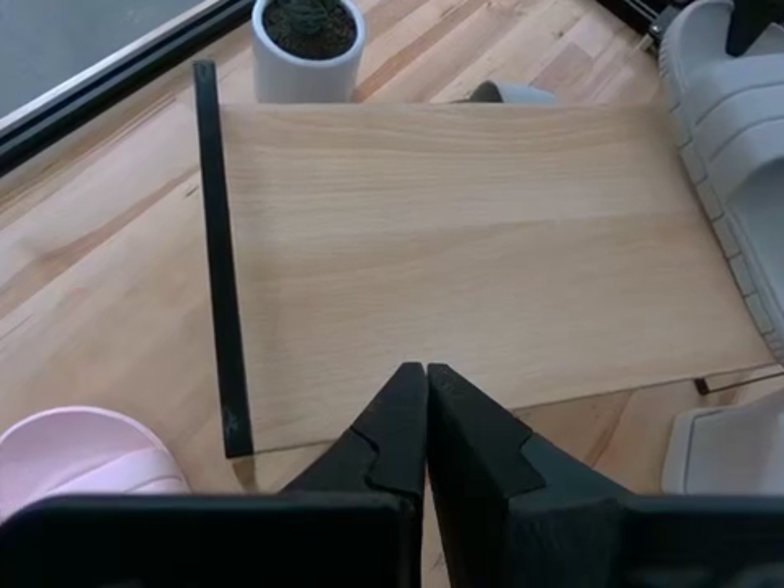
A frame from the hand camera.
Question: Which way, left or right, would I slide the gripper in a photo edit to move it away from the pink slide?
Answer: right

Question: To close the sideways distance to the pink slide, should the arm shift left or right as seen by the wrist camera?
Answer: left

